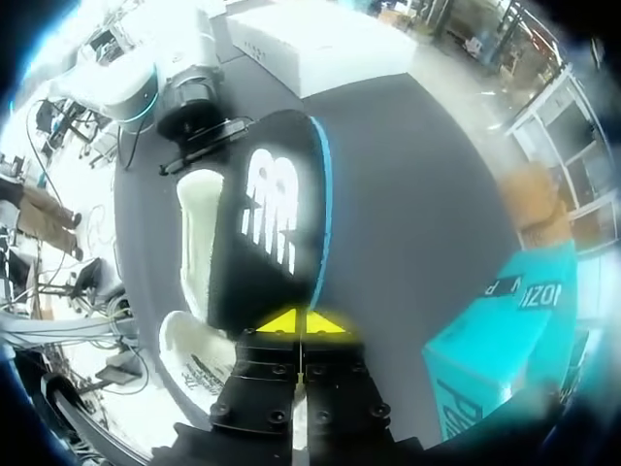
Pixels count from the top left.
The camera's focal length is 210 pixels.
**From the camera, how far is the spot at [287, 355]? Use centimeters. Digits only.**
7.3

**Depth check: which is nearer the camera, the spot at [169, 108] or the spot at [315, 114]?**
spot at [169, 108]

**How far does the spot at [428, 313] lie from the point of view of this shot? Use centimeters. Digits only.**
22.7

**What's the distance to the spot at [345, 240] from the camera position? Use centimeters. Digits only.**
24.9

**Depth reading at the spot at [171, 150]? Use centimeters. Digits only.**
28.4

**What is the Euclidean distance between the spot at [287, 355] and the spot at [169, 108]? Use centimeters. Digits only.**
22.0

